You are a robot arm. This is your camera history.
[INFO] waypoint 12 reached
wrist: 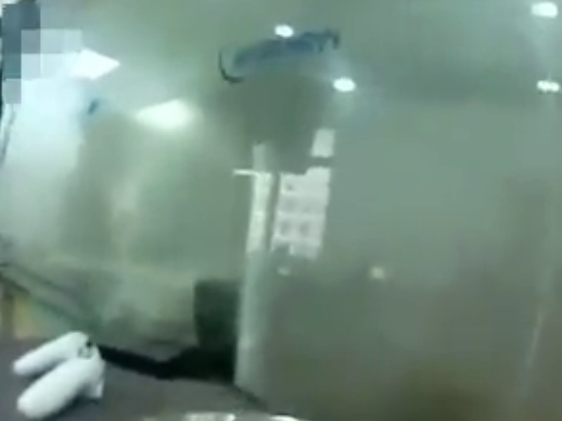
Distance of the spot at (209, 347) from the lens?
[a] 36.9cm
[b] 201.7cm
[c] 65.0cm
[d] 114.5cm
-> c
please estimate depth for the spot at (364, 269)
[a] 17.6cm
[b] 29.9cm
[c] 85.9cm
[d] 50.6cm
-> d
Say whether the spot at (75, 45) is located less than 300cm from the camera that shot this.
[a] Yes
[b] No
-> a
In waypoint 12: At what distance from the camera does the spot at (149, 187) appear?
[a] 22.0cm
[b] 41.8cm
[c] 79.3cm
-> c
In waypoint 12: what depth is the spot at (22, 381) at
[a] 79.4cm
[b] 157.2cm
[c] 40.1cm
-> c
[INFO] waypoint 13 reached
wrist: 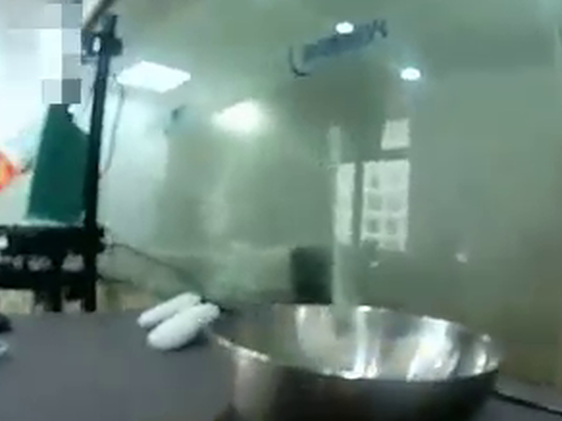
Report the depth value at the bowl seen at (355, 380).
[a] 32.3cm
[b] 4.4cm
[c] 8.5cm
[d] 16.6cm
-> d
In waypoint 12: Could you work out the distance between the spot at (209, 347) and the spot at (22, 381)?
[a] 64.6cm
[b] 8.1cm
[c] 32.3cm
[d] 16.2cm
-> c
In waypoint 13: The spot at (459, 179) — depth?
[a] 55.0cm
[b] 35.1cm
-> a
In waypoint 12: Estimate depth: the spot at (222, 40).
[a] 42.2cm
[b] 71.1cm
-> b
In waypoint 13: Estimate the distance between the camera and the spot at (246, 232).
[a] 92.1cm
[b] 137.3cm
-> a
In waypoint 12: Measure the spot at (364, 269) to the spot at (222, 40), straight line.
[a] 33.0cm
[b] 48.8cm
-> b
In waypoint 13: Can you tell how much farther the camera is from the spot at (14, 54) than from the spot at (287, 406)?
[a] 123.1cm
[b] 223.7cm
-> b
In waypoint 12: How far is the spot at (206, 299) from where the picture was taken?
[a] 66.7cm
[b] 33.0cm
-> a
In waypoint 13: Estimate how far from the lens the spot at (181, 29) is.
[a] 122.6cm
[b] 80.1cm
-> a
